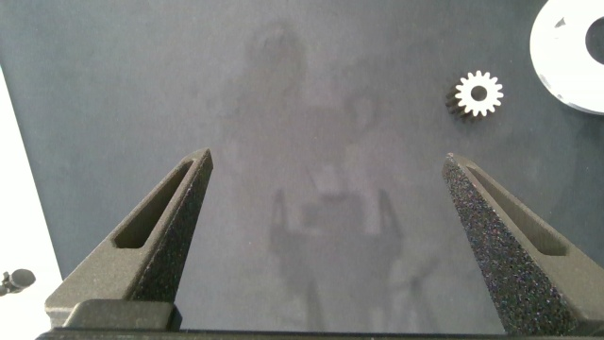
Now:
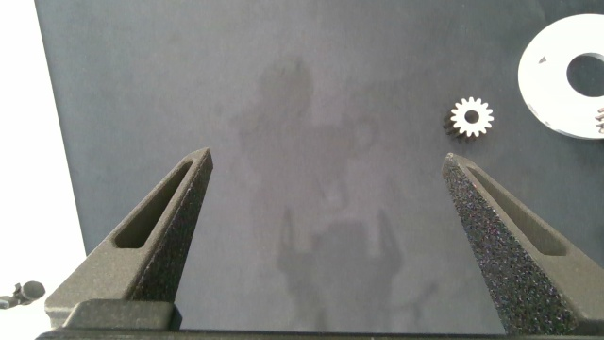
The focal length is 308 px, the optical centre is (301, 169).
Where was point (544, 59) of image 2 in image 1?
[561, 21]
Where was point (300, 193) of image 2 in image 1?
[288, 181]
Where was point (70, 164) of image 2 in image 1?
[29, 155]
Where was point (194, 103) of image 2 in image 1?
[166, 82]
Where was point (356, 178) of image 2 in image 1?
[349, 163]
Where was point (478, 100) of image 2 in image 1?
[487, 74]
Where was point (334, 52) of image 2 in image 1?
[323, 20]
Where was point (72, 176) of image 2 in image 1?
[32, 168]
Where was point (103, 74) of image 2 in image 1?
[59, 50]
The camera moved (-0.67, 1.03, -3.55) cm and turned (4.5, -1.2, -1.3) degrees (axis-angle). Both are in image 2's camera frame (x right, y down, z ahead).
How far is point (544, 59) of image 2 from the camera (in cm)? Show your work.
Same point in image 1: (561, 21)
Lens distortion: small
With the camera's turn undone = (561, 21) rotated by (-4.5, 1.2, 1.3) degrees = (566, 53)
Parallax in x = 566 - 544 = 22 px
Pixels from centre = 566 - 301 = 265 px
Depth = (focal length * move right - pixels from centre * move ahead) / parallax = (308 * (-0.67) - 265 * (-3.55)) / 22 = (-206.36 - (-940.75)) / 22 = 734.39 / 22 = 33.4 cm
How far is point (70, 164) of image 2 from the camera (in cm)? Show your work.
Same point in image 1: (29, 155)
Lens distortion: small
With the camera's turn undone = (29, 155) rotated by (-4.5, 1.2, 1.3) degrees = (41, 173)
Parallax in x = 41 - 70 = -29 px
Pixels from centre = 41 - 301 = -260 px
Depth = (focal length * move right - pixels from centre * move ahead) / parallax = (308 * (-0.67) - (-260) * (-3.55)) / (-29) = (-206.36 - 923) / (-29) = -1129.36 / (-29) = 38.9 cm
